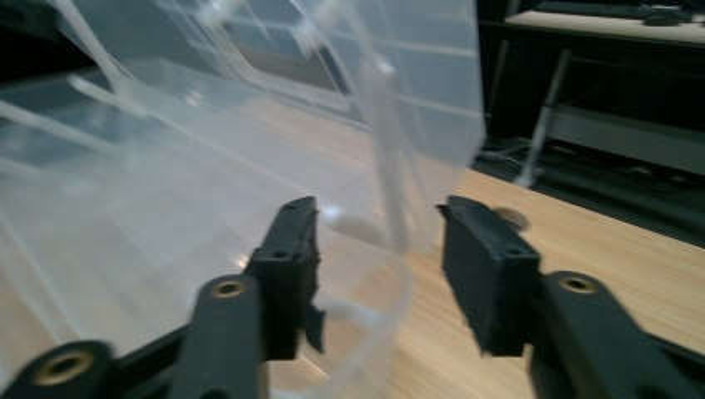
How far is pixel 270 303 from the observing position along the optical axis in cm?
7.7

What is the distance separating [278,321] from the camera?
7.8cm

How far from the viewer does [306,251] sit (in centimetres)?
8.1

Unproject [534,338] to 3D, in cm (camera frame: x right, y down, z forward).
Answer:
(3.6, 2.8, 7.2)

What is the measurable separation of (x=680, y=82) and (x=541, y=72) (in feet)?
1.770

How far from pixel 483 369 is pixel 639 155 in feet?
5.171

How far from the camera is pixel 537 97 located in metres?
1.870

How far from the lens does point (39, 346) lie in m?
0.288

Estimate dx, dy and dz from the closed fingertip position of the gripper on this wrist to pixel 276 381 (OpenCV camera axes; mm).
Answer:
(-64, 127, 152)

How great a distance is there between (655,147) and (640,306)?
141.8cm

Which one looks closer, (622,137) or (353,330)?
(353,330)

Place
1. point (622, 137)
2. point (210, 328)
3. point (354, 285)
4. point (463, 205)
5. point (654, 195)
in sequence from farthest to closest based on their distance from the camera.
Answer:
1. point (654, 195)
2. point (622, 137)
3. point (354, 285)
4. point (463, 205)
5. point (210, 328)

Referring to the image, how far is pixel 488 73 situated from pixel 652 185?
956 millimetres

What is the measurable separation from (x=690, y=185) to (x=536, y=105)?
76.3 cm

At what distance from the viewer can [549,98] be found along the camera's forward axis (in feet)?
4.874

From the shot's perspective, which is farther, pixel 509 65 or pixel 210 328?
pixel 509 65

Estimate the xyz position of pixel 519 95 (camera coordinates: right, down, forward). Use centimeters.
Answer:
(89.4, -55.5, 191.9)

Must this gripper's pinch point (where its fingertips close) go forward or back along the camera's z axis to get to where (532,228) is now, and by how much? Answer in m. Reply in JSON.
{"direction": "forward", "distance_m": 0.303}

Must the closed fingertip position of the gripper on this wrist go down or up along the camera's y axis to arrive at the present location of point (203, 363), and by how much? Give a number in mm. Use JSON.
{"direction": "down", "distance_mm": 18}

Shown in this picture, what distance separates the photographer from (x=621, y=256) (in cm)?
37.7

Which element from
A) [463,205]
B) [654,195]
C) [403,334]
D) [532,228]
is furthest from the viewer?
[654,195]

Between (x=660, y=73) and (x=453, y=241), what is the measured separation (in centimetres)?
193.2

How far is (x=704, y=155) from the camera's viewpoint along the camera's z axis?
1.297m

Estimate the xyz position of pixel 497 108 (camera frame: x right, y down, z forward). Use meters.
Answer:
(0.822, -0.511, 2.029)

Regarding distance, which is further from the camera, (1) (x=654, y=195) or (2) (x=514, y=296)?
(1) (x=654, y=195)

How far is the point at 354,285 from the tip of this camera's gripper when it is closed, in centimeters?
23.7

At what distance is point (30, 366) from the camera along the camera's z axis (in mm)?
54
